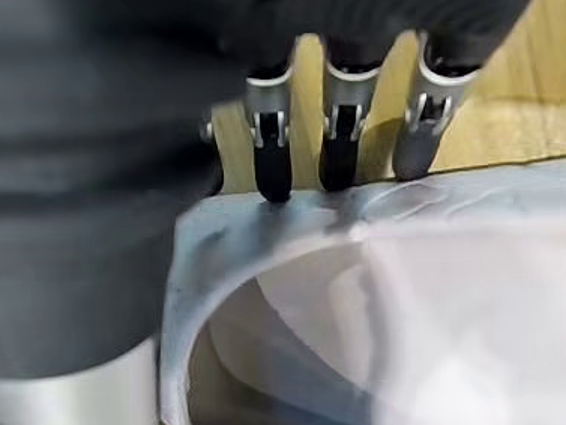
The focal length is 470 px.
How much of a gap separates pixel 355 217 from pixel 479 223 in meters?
0.030

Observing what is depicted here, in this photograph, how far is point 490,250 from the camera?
123 millimetres

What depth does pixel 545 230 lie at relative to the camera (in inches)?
4.72

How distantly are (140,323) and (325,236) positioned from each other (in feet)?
0.249

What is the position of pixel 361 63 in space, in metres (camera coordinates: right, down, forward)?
(0.018, -0.034, 0.117)

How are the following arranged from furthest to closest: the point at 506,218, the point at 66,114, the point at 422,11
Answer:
the point at 506,218 > the point at 422,11 > the point at 66,114

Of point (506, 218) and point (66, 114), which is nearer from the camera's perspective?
point (66, 114)

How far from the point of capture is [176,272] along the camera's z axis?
0.400 ft

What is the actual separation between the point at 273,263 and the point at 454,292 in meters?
0.049

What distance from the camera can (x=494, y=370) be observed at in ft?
0.432

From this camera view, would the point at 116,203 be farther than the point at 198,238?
No

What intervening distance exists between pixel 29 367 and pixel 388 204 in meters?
0.097

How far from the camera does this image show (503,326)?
12.9 cm

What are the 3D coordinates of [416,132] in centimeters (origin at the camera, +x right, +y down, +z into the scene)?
(3.4, -2.0, 12.9)

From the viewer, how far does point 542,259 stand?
0.129 meters

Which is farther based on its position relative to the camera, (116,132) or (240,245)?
(240,245)

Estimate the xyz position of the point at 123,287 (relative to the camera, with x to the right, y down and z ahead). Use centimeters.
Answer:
(-2.1, 1.0, 5.9)

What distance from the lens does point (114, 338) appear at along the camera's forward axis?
60mm

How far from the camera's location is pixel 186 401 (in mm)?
118

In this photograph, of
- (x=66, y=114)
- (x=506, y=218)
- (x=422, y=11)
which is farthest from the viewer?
(x=506, y=218)

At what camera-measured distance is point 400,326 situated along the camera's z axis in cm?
13.4

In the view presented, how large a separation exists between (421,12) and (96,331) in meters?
0.063

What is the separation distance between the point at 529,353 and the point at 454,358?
0.019m
